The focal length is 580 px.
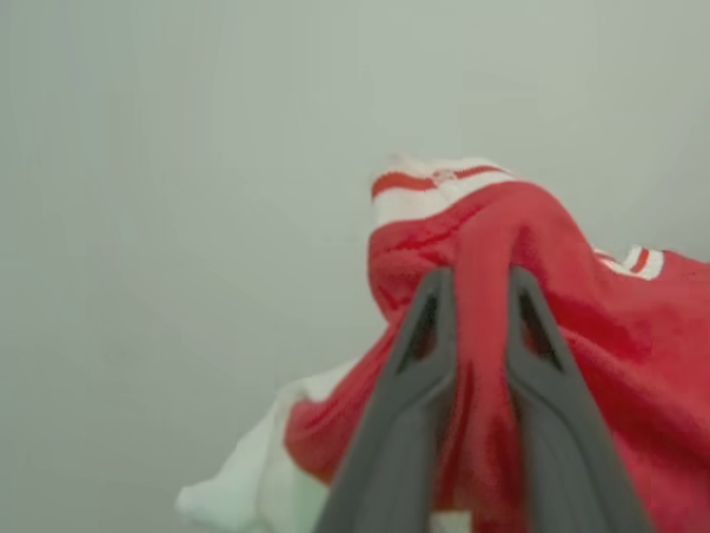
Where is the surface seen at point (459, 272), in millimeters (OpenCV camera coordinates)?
(19, 1, 101)

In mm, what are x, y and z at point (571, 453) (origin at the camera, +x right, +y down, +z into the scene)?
(26, 23, 67)

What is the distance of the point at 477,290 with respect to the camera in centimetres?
9.6

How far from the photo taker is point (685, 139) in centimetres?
77.5

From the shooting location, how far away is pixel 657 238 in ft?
2.701

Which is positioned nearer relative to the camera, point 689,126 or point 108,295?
point 108,295

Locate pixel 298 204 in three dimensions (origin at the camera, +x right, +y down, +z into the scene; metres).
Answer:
(-0.056, -0.065, 0.613)

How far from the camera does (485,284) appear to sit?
3.81 inches

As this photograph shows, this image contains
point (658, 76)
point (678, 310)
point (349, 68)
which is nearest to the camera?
point (678, 310)

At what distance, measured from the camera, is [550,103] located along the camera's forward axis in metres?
0.675

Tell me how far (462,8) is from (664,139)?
0.384 meters

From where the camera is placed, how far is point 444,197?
0.386ft

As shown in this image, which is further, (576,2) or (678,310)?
(576,2)

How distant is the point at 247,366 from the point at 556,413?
611 millimetres

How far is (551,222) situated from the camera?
0.360ft

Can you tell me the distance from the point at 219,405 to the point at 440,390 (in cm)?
62.1

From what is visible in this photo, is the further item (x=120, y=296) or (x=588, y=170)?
(x=588, y=170)

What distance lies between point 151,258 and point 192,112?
0.143 metres

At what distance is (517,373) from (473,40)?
0.604 m

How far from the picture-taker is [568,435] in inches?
2.72

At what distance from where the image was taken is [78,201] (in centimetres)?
54.2

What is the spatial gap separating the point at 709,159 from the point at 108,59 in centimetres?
81.2

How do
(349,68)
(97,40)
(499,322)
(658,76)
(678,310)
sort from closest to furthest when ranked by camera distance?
(499,322) < (678,310) < (97,40) < (349,68) < (658,76)
